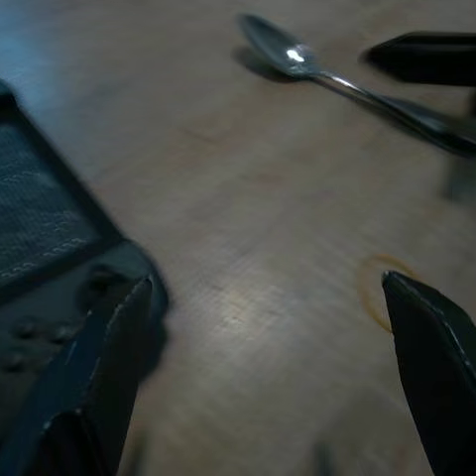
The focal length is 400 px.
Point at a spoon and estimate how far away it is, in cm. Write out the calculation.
Position in the image: (286, 54)
Edges: (240, 26), (459, 154)
Apparent size = √((459 - 240)² + (154 - 26)²) = 254 px
Physical size ≈ 18.0 cm
Distance from the camera = focal length × physical size / apparent size = 400 × 18.0 / 254 = 28.3 cm
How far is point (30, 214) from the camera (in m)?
0.177
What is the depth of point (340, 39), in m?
0.320
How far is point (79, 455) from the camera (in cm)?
6.4
